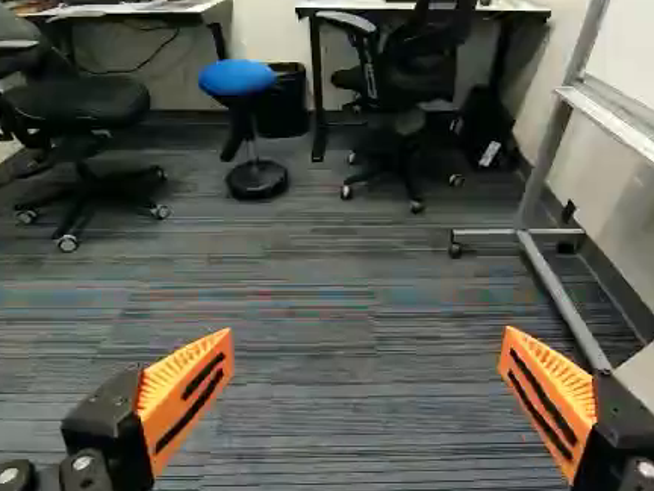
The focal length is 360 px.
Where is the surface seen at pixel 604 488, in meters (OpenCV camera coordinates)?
(0.083, 0.073, 0.097)

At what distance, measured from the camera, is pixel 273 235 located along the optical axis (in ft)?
5.40

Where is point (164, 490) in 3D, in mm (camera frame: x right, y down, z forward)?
(-393, 593, 881)

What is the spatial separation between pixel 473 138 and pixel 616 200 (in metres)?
1.05

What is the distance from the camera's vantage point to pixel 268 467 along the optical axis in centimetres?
90.3

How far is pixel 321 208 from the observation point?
1803 millimetres

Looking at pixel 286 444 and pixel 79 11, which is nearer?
pixel 286 444

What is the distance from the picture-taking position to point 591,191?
4.545 feet

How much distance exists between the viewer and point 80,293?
1.42 meters

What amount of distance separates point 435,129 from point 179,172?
1.68m

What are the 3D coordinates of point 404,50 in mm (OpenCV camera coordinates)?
(302, -746, 1378)

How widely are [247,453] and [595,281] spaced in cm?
137.4

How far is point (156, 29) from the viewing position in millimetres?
2345

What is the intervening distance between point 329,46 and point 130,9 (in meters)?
1.07

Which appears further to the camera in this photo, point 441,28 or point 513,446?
point 441,28

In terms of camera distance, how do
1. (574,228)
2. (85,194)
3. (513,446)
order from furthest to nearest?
(85,194)
(574,228)
(513,446)

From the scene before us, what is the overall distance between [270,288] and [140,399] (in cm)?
127.6

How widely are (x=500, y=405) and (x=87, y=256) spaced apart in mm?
1663

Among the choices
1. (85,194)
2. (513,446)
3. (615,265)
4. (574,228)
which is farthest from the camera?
(85,194)

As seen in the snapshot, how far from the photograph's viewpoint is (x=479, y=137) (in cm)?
208.8

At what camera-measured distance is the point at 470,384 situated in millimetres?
1035

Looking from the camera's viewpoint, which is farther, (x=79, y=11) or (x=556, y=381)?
(x=79, y=11)

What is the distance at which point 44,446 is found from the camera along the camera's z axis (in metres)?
0.98
